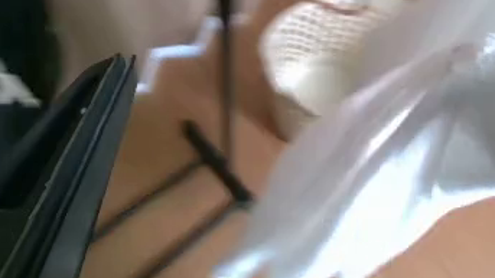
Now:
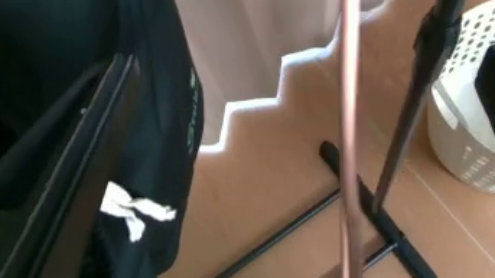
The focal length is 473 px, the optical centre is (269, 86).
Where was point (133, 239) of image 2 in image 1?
[2, 110]
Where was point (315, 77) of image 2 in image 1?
[186, 70]
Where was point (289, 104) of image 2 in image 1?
[159, 90]
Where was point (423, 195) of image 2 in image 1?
[273, 163]
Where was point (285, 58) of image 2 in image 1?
[153, 50]
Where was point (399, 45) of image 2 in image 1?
[255, 42]
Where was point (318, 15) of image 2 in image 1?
[181, 11]
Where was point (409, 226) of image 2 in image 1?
[261, 190]
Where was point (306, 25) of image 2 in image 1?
[171, 20]
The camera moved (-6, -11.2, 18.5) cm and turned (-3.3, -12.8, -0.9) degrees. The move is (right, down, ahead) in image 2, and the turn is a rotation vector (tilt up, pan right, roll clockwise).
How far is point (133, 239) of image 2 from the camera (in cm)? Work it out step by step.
Same point in image 1: (2, 110)
Lens distortion: small
With the camera's turn undone = (2, 110) rotated by (3.3, 12.8, 0.9) degrees = (128, 79)
Disparity in y = 79 - 239 = -160 px
Pixels from centre = 79 - 86 = -7 px
Depth = (focal length * move down - pixels from centre * move ahead) / disparity = (473 * (-11.2) - (-7) * 18.5) / (-160) = (-5297.6 - (-129.5)) / (-160) = -5168.1 / (-160) = 32.3 cm
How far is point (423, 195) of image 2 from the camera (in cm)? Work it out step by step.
Same point in image 1: (273, 163)
Lens distortion: small
With the camera's turn undone = (273, 163) rotated by (3.3, 12.8, 0.9) degrees = (379, 138)
Disparity in y = 138 - 195 = -57 px
Pixels from centre = 138 - 86 = 52 px
Depth = (focal length * move down - pixels from centre * move ahead) / disparity = (473 * (-11.2) - 52 * 18.5) / (-57) = (-5297.6 - 962) / (-57) = -6259.6 / (-57) = 109.8 cm
